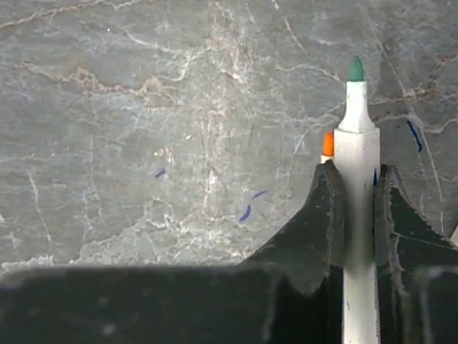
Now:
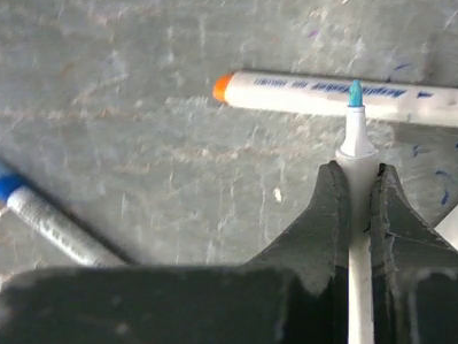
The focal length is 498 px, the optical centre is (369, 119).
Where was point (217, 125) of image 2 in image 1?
hidden
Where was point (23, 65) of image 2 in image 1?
out of view
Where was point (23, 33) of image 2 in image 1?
out of view
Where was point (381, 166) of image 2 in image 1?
on the gripper
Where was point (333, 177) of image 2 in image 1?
on the gripper
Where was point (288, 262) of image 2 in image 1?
on the gripper
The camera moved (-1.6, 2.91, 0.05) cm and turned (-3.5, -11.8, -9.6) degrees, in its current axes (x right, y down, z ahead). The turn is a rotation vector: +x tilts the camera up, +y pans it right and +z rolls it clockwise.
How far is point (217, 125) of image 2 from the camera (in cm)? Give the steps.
In image 1: hidden, so can't triangulate
Depth ≈ 20.0 cm
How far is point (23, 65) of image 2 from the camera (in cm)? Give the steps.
In image 1: out of view, so can't triangulate
Depth ≈ 22.3 cm
